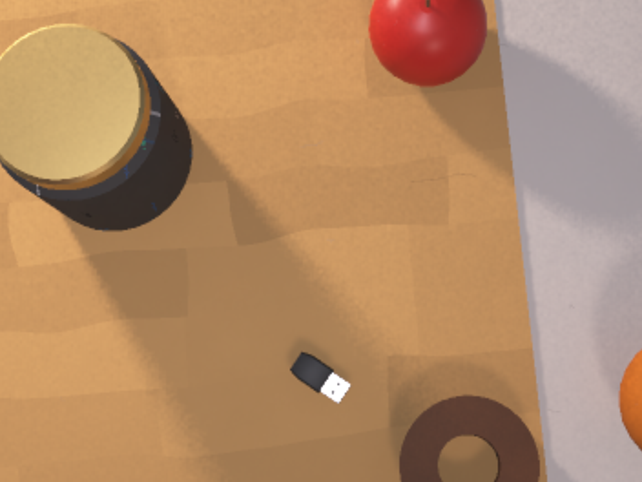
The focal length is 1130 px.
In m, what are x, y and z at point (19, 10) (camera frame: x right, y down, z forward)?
(-0.176, -0.135, 0.666)

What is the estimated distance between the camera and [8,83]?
548mm

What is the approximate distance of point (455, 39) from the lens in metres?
0.584

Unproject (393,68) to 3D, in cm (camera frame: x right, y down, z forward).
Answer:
(3.8, -9.2, 60.2)

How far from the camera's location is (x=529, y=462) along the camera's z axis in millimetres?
573

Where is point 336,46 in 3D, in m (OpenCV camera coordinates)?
(0.009, -0.110, 0.644)

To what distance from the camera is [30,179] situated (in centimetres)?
53.9

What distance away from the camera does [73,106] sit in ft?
1.779

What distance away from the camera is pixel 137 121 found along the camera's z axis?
1.767 feet

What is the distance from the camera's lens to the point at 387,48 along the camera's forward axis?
594mm

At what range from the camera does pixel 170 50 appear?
2.142 ft

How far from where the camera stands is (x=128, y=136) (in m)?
0.537
